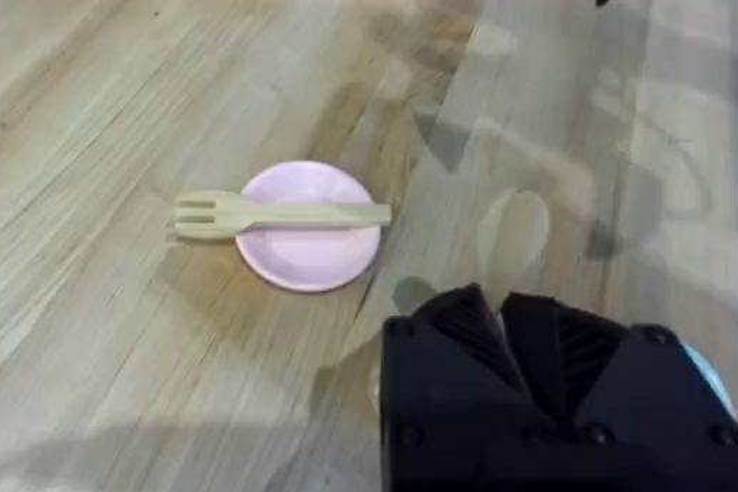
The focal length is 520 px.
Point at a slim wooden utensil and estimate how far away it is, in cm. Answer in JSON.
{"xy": [281, 215], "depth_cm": 27.4}
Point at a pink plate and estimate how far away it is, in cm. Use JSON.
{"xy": [305, 251], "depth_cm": 28.2}
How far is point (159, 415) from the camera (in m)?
0.24
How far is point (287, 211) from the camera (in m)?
0.28
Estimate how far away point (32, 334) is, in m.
0.24
